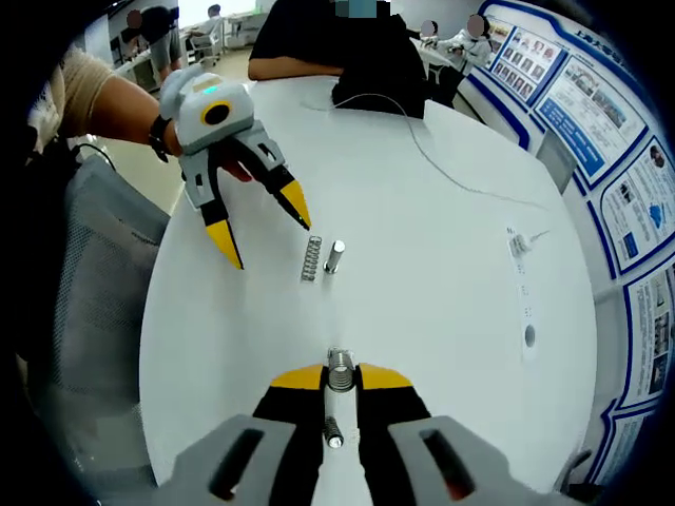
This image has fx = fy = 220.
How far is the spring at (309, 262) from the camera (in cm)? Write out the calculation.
Real size ≈ 5.4 cm
Edges: (306, 280), (316, 236)
Size in the image = √((316 - 306)² + (280 - 236)²) = 45 px
Depth = focal length × real size / size in the image = 220 × 5.4 / 45 = 26.4 cm
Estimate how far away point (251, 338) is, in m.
0.21
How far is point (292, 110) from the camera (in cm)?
37.7
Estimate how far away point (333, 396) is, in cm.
20.4
